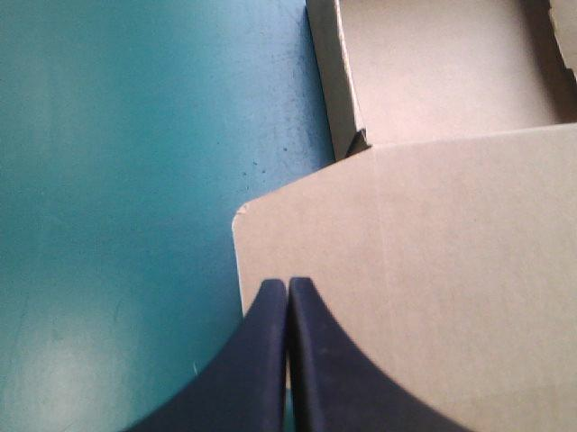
what depth is the tray at (442, 63) at
42.3 centimeters
What distance is there between pixel (61, 242) and the tray at (442, 63)?
37.3 centimeters
Need depth of pixel (397, 416) from the camera.
6.1 centimeters
what's the gap in depth from pixel (165, 303) to pixel (480, 65)
6.3 centimeters
What distance is pixel (94, 75) from the camera at?
40.9 centimeters
depth of pixel (99, 129)
39.6 centimeters
Is distance camera to pixel (96, 375) smaller than 70 centimeters?
Yes
how far away is pixel (94, 75) from pixel (96, 375)
25.8 centimeters
